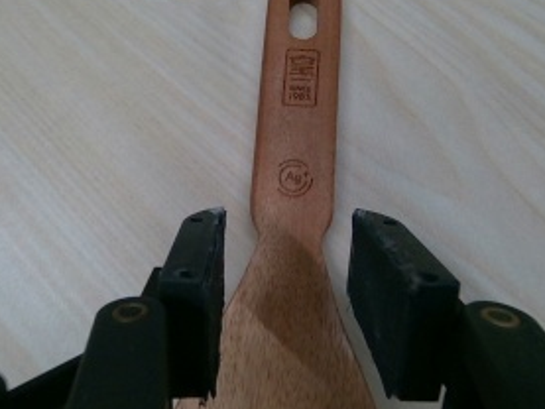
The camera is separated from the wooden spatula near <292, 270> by 12.8 cm.
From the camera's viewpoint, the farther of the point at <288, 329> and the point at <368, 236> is the point at <288, 329>.
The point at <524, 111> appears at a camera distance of 14.7 cm.
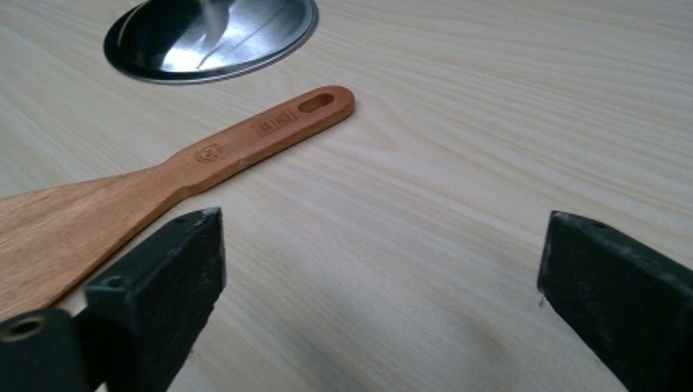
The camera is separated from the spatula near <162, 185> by 15.5 cm.
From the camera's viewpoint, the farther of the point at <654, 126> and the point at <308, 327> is the point at <654, 126>.
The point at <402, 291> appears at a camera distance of 12.5 cm.
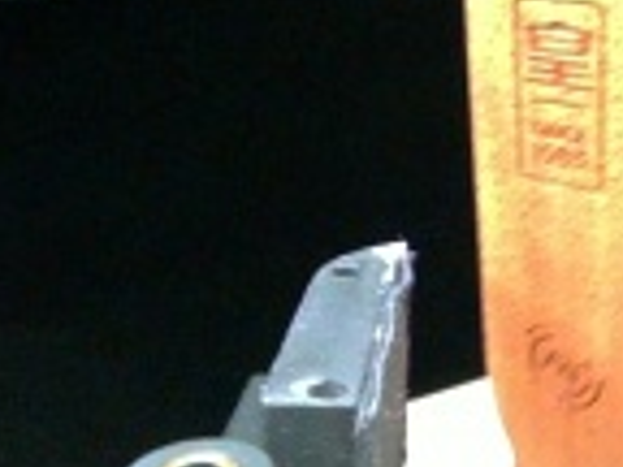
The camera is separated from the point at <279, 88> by 112.6 cm.
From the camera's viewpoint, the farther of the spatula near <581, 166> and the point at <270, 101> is the point at <270, 101>.
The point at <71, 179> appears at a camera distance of 108.0 cm.
